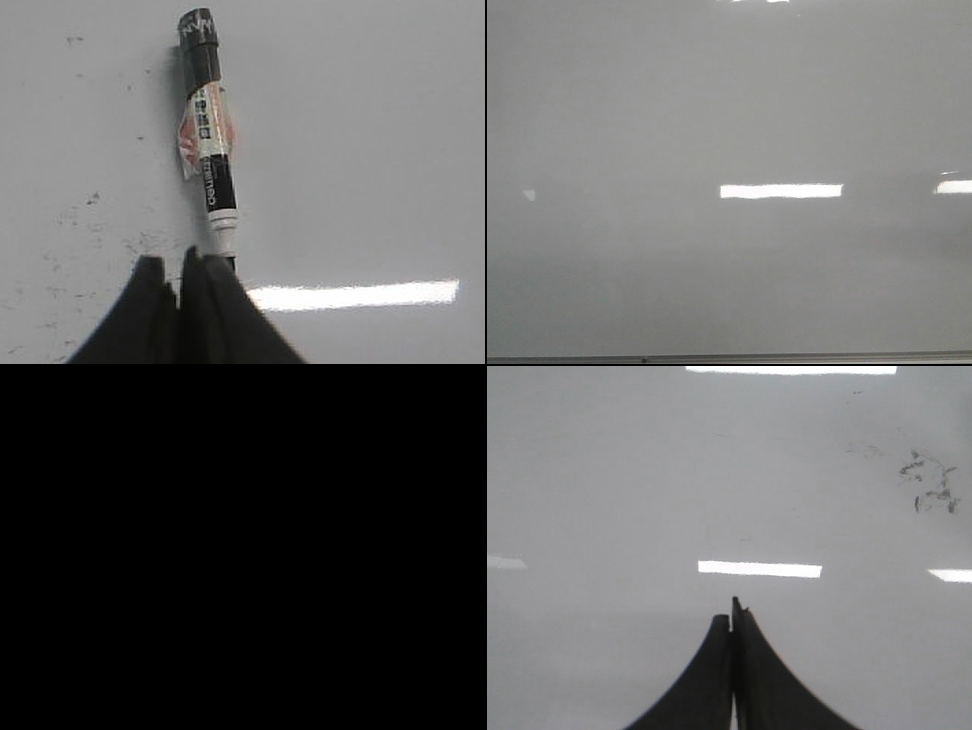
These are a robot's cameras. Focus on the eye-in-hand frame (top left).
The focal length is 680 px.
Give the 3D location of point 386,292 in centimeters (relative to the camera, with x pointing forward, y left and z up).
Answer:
(35.0, -7.2, -5.5)

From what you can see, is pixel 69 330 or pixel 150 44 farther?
pixel 150 44

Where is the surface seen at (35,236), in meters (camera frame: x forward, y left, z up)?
(0.343, 0.107, -0.028)

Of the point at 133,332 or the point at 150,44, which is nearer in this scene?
the point at 133,332

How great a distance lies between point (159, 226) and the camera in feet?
1.145

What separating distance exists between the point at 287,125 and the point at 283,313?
0.323 ft

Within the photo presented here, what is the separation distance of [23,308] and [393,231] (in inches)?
7.54

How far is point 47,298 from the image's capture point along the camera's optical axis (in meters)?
0.337

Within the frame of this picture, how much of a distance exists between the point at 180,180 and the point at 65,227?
0.065 metres

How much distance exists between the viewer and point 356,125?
0.368 m

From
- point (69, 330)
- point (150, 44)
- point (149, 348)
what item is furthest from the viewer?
point (150, 44)

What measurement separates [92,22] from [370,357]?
229mm

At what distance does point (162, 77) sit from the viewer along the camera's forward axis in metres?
0.367

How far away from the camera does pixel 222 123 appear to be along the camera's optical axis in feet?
1.116

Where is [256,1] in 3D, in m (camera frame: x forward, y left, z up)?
(0.379, -0.008, 0.102)

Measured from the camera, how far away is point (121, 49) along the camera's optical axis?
1.210ft

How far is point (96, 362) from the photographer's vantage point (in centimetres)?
7.6

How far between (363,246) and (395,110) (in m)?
0.076

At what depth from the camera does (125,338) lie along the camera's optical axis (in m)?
0.083

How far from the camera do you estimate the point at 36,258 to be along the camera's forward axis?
341 mm

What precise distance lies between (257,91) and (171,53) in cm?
5.3

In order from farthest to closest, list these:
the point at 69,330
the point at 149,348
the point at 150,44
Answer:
the point at 150,44 → the point at 69,330 → the point at 149,348

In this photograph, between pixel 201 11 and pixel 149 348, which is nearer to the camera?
pixel 149 348
